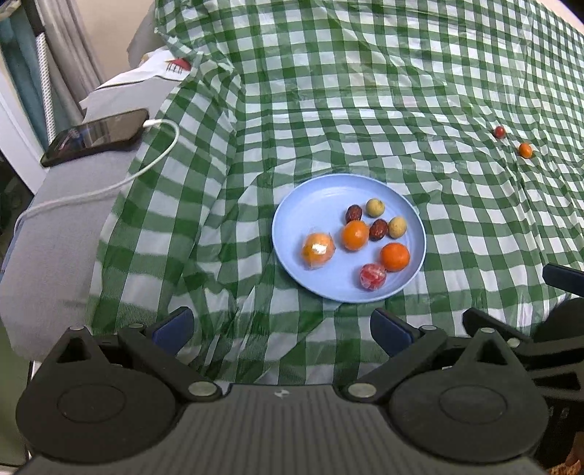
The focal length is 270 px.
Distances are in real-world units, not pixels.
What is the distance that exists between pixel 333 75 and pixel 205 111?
1.049 ft

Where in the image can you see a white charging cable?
(120, 181)

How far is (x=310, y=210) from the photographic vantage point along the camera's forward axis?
37.4cm

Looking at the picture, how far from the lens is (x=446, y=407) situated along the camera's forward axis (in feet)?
0.15

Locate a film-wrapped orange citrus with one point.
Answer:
[318, 250]

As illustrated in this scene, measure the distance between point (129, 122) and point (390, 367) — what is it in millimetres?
359

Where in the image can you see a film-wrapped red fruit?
[372, 277]

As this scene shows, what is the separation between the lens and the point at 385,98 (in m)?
0.54

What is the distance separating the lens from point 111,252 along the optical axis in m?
0.21

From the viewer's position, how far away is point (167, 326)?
0.10 meters

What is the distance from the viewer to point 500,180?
15.37 inches

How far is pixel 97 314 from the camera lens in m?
0.17

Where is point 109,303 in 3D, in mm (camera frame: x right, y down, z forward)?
(-140, 48, 181)

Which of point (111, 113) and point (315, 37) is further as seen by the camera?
point (315, 37)

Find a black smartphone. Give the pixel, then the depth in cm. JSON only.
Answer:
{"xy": [95, 135], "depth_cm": 26.5}

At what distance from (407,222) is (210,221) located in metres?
0.27

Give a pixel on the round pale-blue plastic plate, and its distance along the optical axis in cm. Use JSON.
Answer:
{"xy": [318, 205], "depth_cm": 38.0}

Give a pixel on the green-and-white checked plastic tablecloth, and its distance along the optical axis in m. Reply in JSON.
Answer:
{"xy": [365, 110], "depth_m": 0.520}

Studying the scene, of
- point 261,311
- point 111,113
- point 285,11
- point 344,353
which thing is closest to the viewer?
point 344,353

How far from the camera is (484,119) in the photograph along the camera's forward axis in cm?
48.6

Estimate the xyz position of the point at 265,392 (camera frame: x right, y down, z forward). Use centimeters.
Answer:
(-0.4, 3.6, 5.9)

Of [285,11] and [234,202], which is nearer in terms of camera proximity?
[234,202]

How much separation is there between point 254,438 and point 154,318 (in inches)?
7.32
